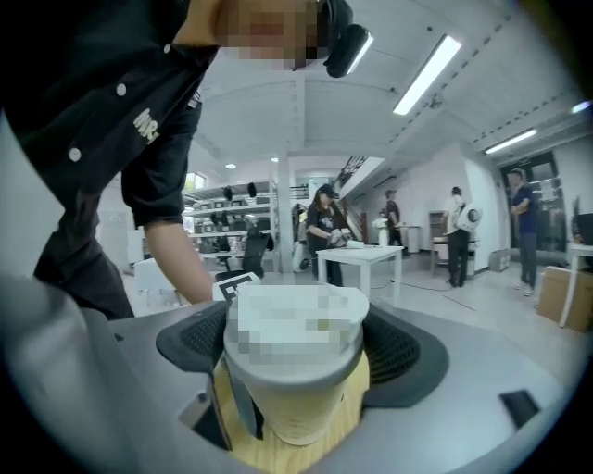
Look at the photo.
Operator: Compute the depth of point x=203, y=255 in camera coordinates. Give it in feet. Answer in a sentence.
Robot: The scene depth at point x=203, y=255 is 8.4 ft.
Operator: Need to know the nearer one: point x=234, y=159 or point x=213, y=190. Answer in a sentence.
Robot: In the comparison between point x=234, y=159 and point x=213, y=190, the closer to the camera is point x=213, y=190.
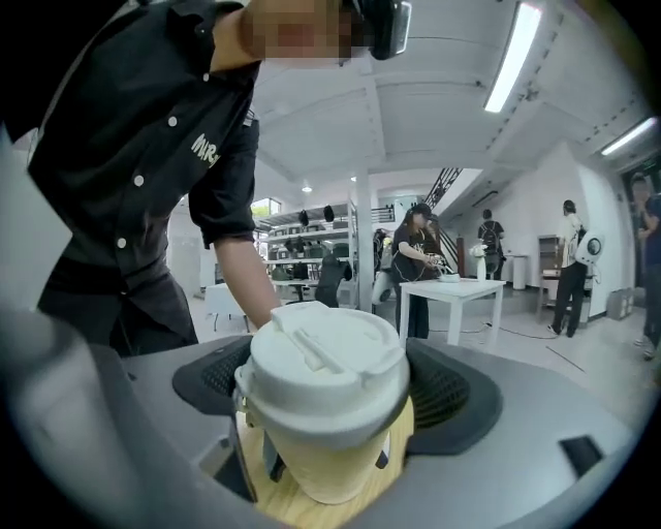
Operator: Compute the depth of point x=386, y=128 in camera coordinates. Give it in feet. Answer in a sentence.
Robot: The scene depth at point x=386, y=128 is 6.1 ft.
Operator: Need to know the nearer one: point x=463, y=176 or point x=182, y=236. Answer in a sentence.
Robot: In the comparison between point x=463, y=176 and point x=182, y=236, the closer to the camera is point x=463, y=176.
